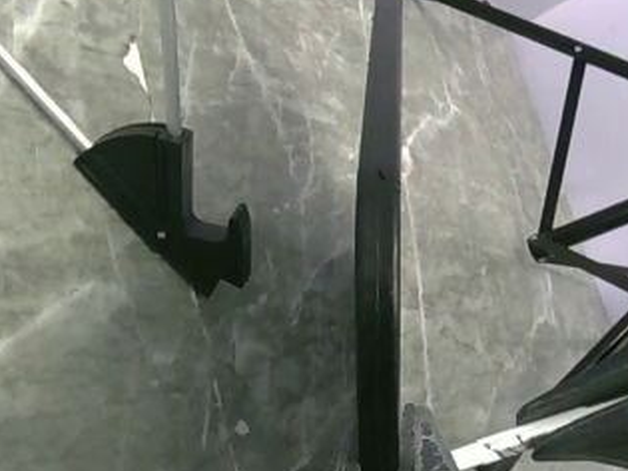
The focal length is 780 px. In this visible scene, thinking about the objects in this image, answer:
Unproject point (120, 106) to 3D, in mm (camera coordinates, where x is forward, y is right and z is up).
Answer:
(336, -76, 51)

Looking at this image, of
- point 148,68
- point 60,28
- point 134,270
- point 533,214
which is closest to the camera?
point 134,270

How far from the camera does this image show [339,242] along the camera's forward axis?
42.6 centimetres

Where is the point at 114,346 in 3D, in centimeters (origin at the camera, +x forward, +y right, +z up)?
(27.9, -6.8, -3.9)

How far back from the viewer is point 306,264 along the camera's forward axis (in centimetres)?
39.3

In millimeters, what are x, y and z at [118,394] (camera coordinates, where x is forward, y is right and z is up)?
(271, -65, -54)

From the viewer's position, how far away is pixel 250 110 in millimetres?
411

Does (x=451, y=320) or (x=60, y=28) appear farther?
(x=451, y=320)

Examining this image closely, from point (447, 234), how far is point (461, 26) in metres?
0.309

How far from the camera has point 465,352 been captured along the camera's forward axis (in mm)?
490

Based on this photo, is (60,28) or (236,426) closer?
(236,426)

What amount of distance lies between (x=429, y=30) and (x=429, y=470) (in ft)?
2.066

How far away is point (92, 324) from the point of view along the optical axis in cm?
27.6

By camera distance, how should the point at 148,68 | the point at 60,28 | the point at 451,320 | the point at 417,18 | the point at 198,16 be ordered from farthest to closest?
the point at 417,18, the point at 451,320, the point at 198,16, the point at 148,68, the point at 60,28

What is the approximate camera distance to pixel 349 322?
40.2 centimetres

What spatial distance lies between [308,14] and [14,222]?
0.289 metres

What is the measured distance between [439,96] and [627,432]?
0.410 metres

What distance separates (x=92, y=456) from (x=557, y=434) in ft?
0.536

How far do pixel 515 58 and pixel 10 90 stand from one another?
0.706 metres

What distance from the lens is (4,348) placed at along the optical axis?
9.72 inches

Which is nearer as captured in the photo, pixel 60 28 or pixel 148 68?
pixel 60 28

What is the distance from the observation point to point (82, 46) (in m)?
0.334

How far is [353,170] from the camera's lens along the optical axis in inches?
18.64
